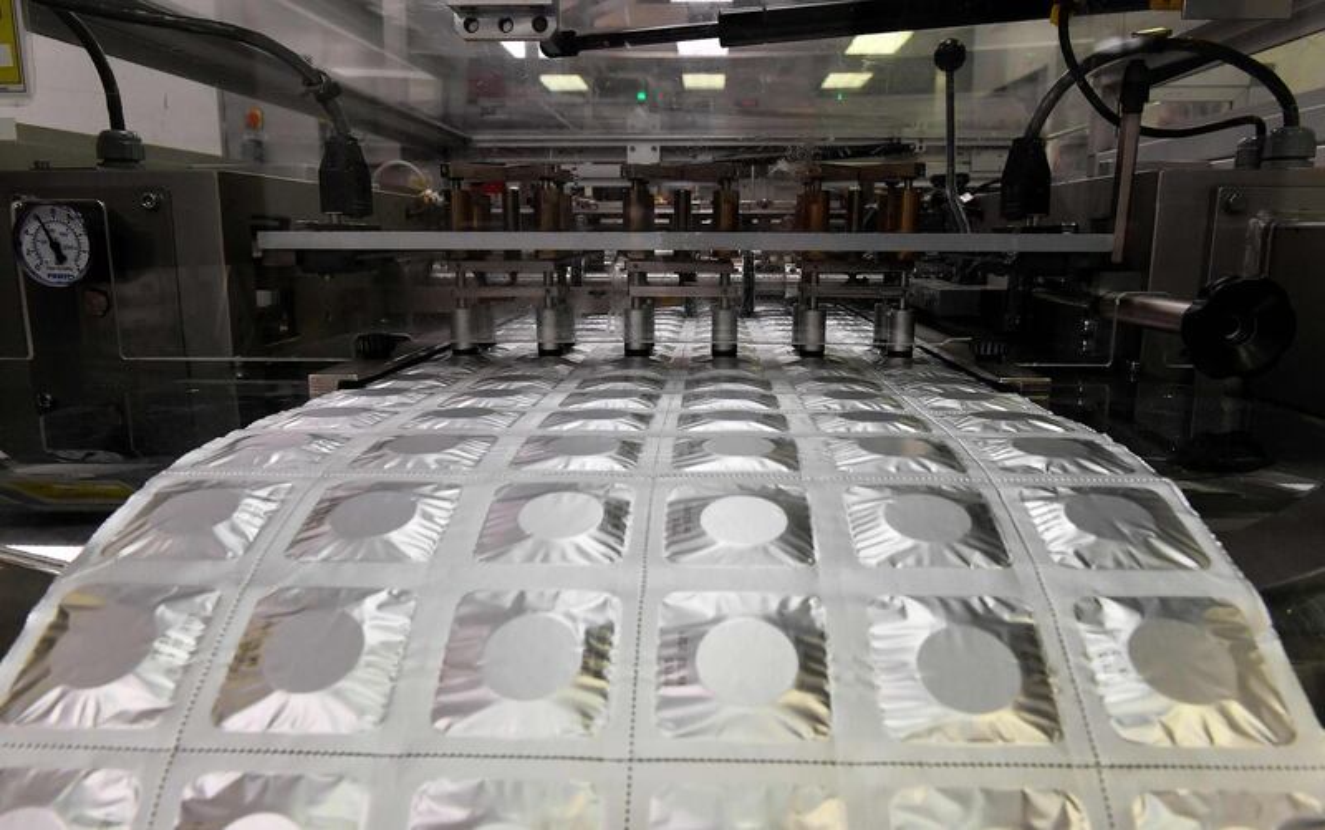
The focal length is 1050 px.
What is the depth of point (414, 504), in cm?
45.5
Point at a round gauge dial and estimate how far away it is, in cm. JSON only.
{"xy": [53, 244], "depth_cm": 65.5}
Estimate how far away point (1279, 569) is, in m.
0.434
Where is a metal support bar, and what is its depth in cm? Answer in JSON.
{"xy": [681, 244], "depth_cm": 65.2}
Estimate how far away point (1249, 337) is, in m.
0.534
